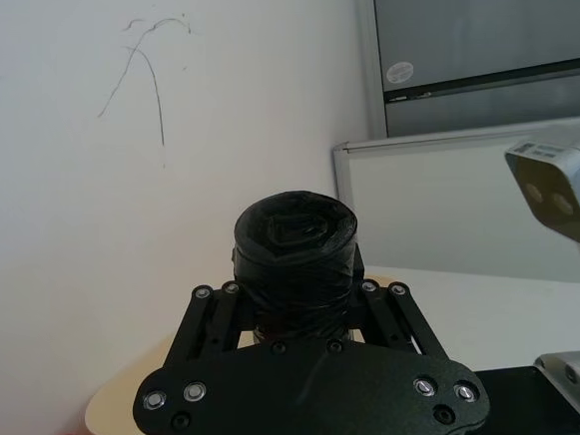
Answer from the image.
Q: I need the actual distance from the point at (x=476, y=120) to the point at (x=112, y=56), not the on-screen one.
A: 100.0 centimetres
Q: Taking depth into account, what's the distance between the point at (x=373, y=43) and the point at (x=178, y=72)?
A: 78.7 centimetres
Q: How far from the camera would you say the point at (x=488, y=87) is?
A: 105.4 centimetres
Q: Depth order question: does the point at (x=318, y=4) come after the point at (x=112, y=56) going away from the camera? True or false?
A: True
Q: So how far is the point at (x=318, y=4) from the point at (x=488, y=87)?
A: 54.9 centimetres
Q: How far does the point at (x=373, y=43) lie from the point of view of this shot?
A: 108.2 centimetres
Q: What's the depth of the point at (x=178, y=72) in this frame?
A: 45.4 centimetres
